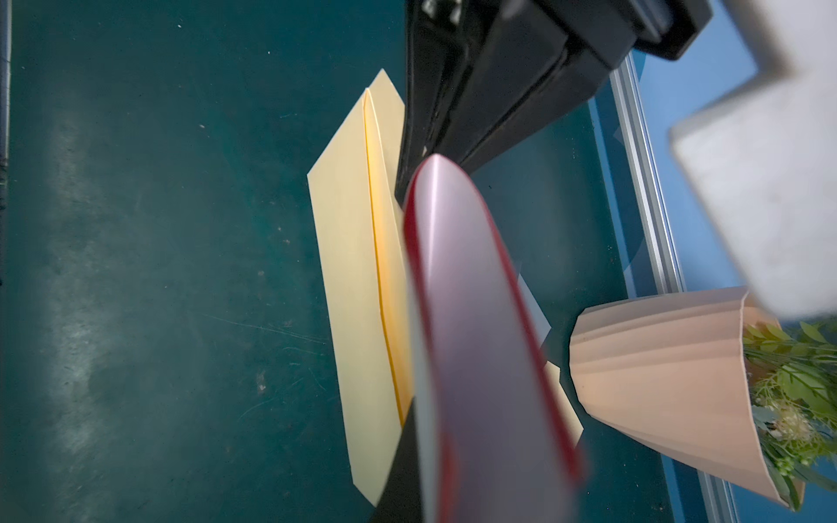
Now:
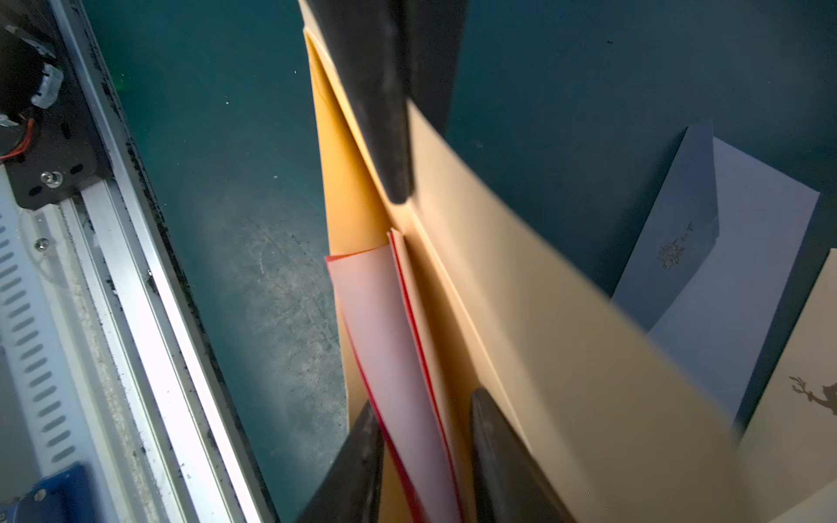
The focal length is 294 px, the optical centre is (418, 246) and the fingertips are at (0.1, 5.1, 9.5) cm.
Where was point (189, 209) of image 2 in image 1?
[45, 89]
